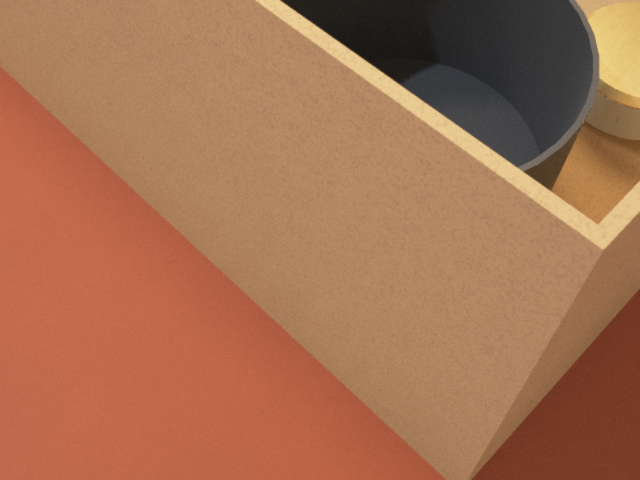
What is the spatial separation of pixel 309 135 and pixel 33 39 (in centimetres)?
22.7

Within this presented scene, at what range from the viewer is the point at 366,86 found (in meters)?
0.20

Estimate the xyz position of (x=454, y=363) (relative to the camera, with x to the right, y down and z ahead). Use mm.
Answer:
(46, 43, 271)

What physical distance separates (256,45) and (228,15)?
0.01m

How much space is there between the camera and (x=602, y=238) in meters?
0.17

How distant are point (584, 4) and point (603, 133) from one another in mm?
109

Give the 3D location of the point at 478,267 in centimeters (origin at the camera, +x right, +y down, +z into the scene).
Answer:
(4.4, 0.8, 21.7)

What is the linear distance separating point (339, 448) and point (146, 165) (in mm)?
169

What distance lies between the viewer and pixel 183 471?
1.202ft

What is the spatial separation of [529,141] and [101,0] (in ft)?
0.86

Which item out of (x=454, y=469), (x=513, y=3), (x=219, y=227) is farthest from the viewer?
(x=513, y=3)

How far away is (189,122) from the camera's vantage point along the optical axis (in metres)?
0.31

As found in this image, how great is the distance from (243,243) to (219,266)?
61 millimetres

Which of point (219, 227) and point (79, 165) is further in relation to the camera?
point (79, 165)

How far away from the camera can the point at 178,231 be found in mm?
435

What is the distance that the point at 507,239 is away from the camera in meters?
0.20

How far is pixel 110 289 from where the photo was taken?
41.6cm

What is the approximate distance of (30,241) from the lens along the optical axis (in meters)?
0.43

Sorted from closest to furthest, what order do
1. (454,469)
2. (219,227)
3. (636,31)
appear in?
(454,469)
(219,227)
(636,31)

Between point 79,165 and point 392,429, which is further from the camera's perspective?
point 79,165

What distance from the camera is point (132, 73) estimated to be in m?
0.32

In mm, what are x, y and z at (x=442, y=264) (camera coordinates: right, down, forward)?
(36, 7, 231)
